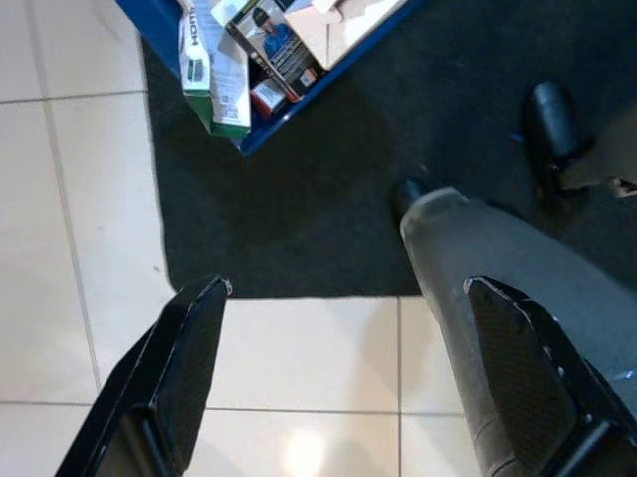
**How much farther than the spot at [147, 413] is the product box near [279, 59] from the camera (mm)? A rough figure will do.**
398 mm

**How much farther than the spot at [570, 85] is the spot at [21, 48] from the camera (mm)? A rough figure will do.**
83 mm

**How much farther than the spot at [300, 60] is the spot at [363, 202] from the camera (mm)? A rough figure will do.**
138 mm

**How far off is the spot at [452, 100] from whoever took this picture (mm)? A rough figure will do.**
571 mm

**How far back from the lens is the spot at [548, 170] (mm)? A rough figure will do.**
568 mm

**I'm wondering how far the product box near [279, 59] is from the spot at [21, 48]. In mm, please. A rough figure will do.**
469 mm

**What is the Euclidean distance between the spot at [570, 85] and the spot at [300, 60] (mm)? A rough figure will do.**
378 mm

